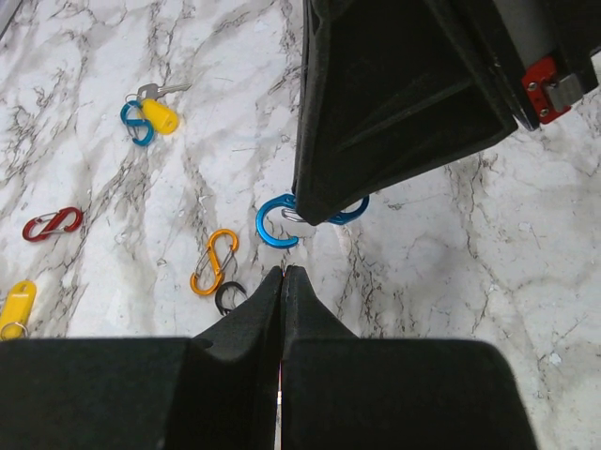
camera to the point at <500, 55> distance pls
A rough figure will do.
About 0.08 m.
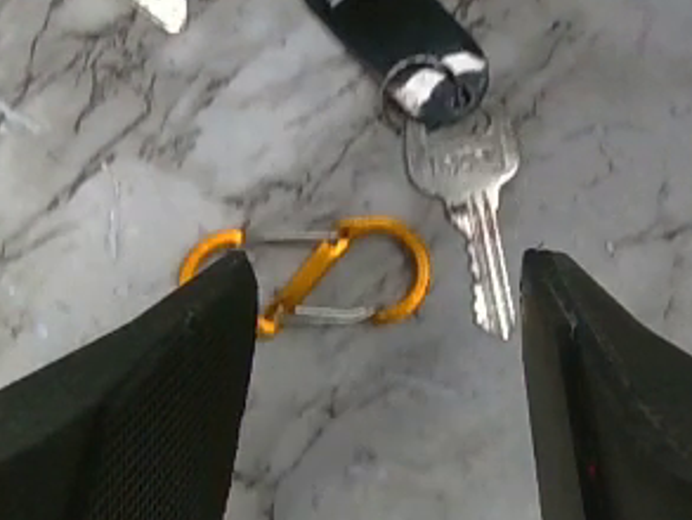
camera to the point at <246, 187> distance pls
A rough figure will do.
About 0.20 m.
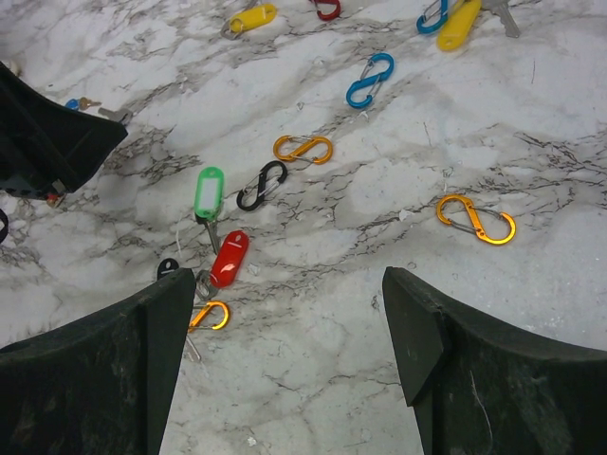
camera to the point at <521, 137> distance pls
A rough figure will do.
About 0.25 m.
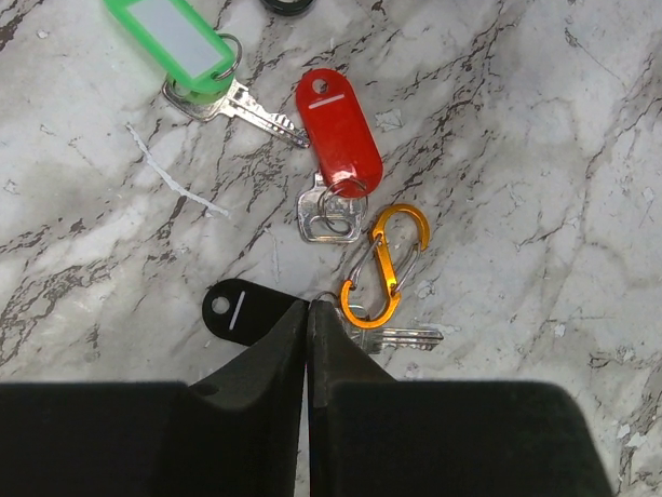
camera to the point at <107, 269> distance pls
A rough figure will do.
About 0.14 m.
